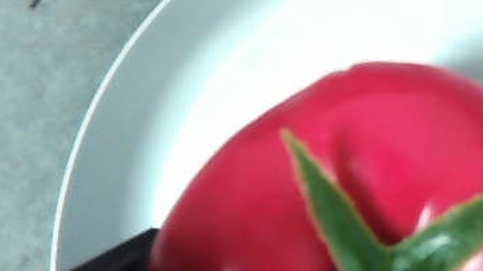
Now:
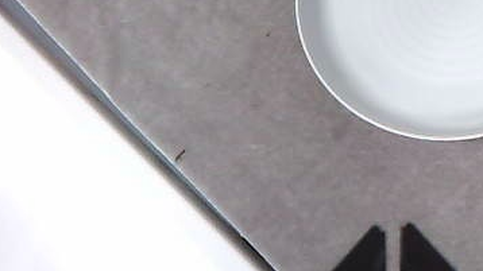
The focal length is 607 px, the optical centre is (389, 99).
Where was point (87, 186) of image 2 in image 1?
out of view
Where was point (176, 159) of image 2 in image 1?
out of view
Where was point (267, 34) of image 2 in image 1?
[24, 260]
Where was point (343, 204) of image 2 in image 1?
out of view
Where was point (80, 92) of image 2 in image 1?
out of view
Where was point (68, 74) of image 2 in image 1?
out of view
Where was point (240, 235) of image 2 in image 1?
out of view
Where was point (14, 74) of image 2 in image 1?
out of view
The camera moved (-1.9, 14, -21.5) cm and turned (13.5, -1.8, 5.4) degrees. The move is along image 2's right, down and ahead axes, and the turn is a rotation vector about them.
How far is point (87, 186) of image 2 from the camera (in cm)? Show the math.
Same point in image 1: out of view, so can't triangulate
Estimated depth ≈ 38.9 cm
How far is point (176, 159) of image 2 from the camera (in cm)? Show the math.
Same point in image 1: out of view, so can't triangulate
Estimated depth ≈ 37.7 cm
